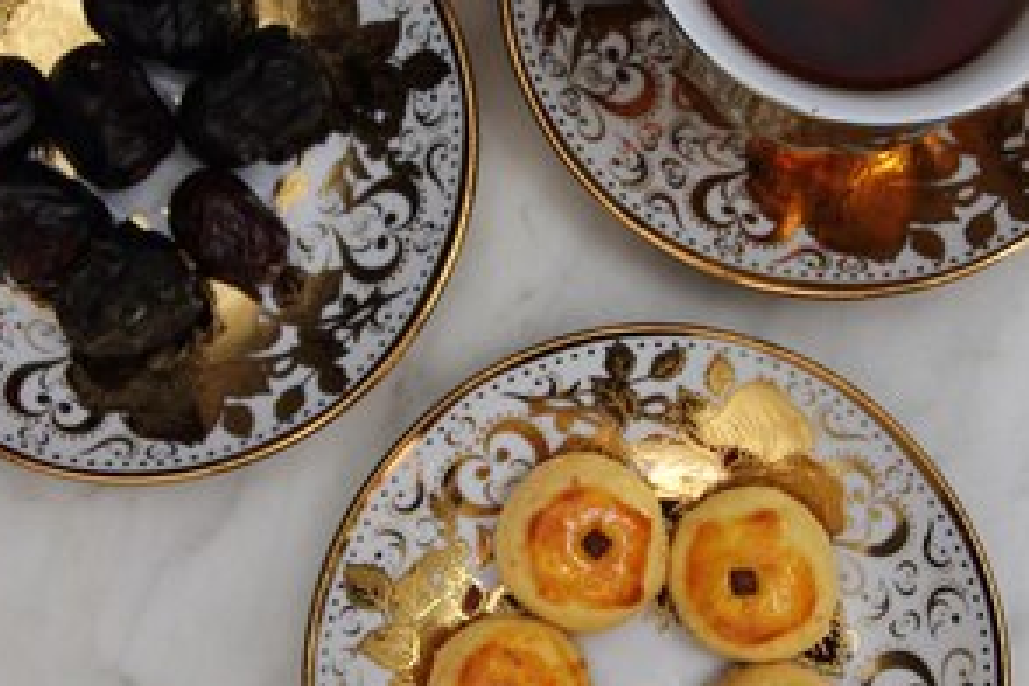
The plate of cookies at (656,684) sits 645 mm from the camera.
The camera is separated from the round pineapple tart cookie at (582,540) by 628 mm.
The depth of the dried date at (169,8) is 627 mm.
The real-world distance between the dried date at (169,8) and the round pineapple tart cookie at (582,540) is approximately 137 mm.
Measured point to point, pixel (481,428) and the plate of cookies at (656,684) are 65 mm apart.
